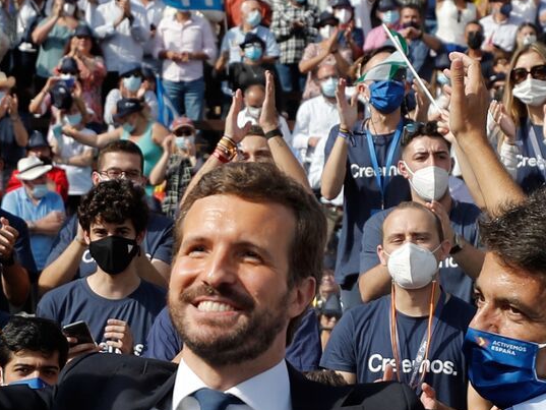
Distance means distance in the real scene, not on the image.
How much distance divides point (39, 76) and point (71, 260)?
326 inches

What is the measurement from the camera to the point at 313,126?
13.1 metres

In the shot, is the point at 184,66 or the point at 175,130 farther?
the point at 184,66

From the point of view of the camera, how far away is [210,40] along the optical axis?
15.9 m

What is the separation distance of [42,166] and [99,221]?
10.1ft

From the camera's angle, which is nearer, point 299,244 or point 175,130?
point 299,244

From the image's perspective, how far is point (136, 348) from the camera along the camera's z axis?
7.22m

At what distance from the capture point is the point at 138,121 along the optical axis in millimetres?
12776

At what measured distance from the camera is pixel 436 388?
6790mm

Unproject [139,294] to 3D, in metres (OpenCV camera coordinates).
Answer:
(-0.71, 0.48, 7.45)

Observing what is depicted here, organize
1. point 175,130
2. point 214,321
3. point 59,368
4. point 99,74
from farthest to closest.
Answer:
point 99,74
point 175,130
point 59,368
point 214,321

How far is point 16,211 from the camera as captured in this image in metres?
10.2

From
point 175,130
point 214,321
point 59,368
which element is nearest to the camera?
point 214,321

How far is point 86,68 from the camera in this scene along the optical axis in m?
15.0

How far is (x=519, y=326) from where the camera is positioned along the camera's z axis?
352 cm

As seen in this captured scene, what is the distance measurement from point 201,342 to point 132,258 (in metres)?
4.53

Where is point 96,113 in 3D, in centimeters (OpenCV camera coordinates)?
(-187, -97, 1479)

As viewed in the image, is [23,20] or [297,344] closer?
[297,344]

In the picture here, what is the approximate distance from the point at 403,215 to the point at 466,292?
93 cm

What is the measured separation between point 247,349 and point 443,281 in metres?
5.22

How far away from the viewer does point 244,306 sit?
297 centimetres

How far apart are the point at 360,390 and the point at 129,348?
13.4 ft

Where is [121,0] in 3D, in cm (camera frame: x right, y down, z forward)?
(-173, -234, 1605)
